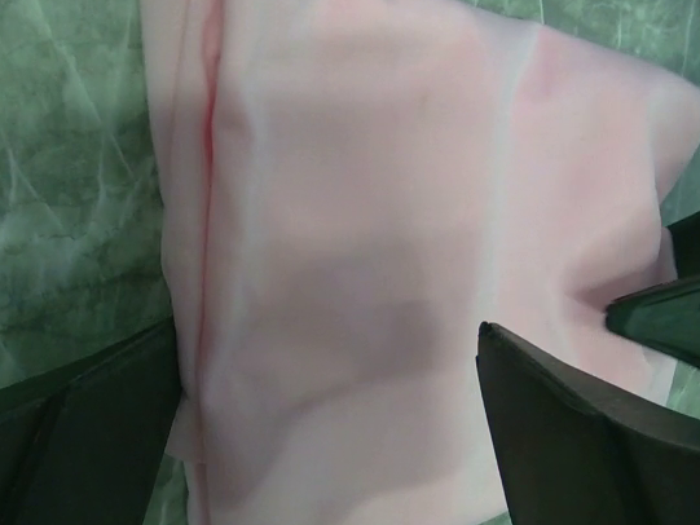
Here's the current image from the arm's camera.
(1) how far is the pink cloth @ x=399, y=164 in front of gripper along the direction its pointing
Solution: 55mm
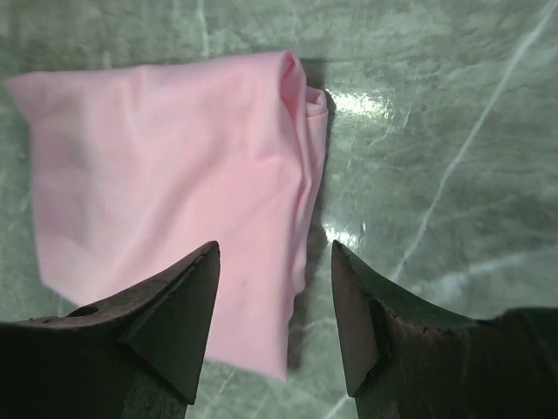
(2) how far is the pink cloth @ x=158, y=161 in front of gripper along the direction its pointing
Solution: 92mm
